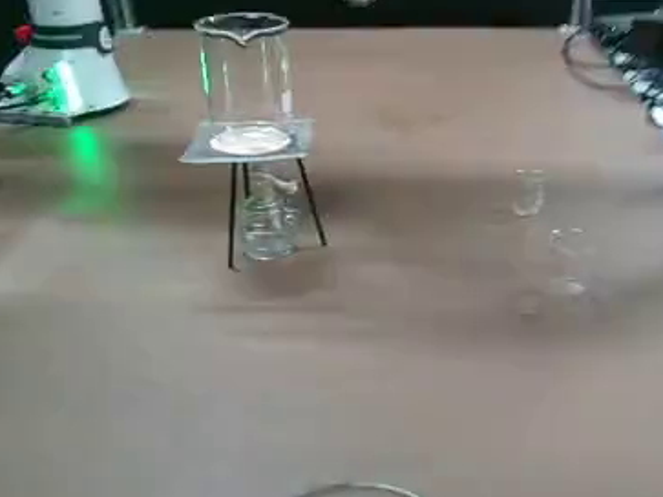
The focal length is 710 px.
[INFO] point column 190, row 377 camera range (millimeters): 631
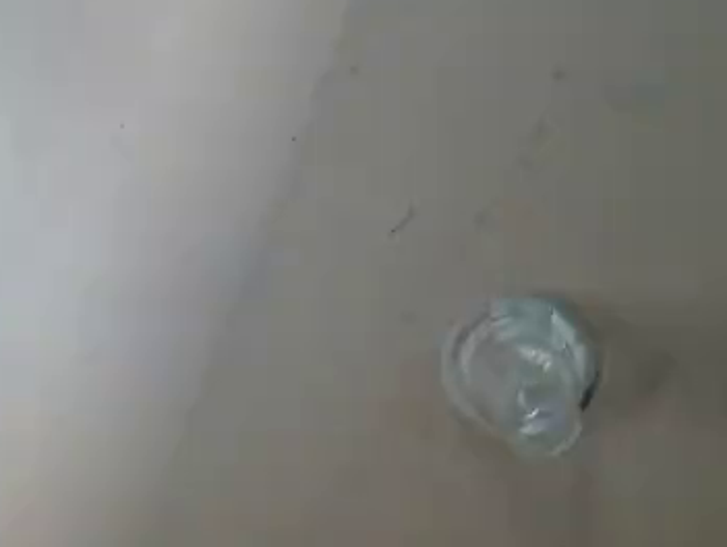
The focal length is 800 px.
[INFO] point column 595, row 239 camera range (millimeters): 504
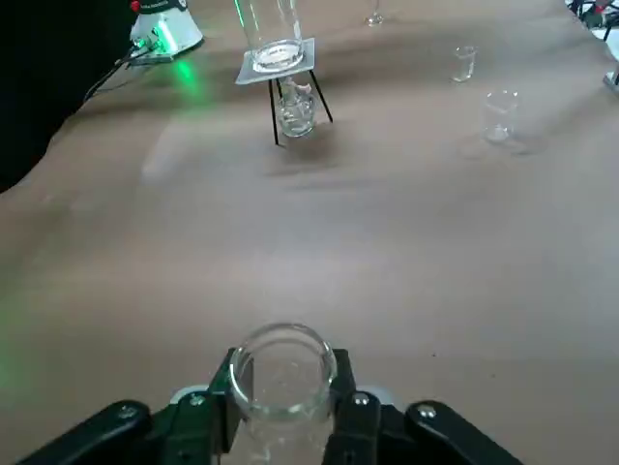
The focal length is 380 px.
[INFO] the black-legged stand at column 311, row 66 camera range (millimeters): 573
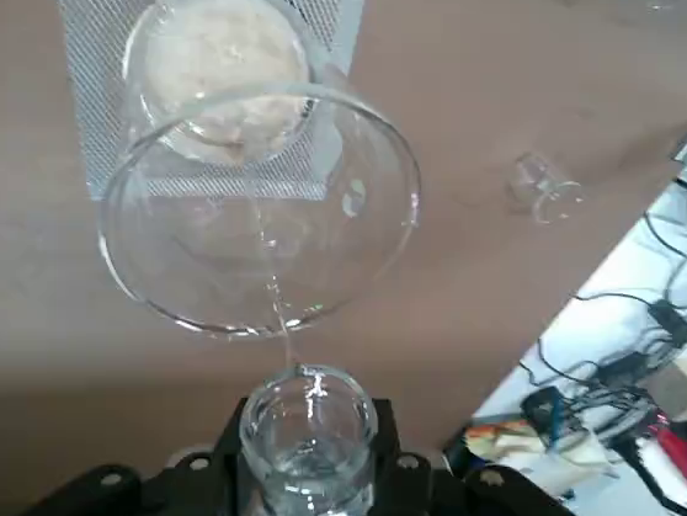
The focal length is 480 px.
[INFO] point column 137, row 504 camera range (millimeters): 101
